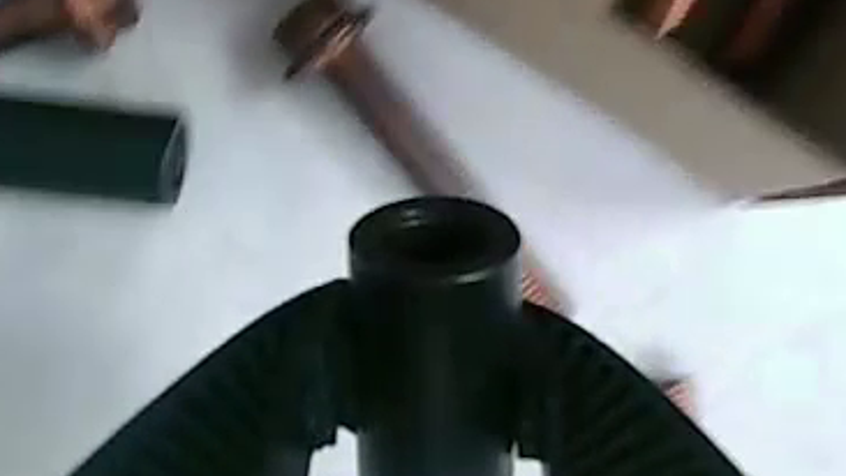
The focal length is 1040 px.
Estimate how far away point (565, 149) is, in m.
0.196
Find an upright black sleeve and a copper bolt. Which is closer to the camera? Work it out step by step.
Upright black sleeve: pixel (433, 303), depth ≈ 11.7 cm
Copper bolt: pixel (370, 95), depth ≈ 18.3 cm
Compare the depths: 11.7 < 18.3
Answer: upright black sleeve
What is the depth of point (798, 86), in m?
0.178
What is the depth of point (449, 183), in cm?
18.6
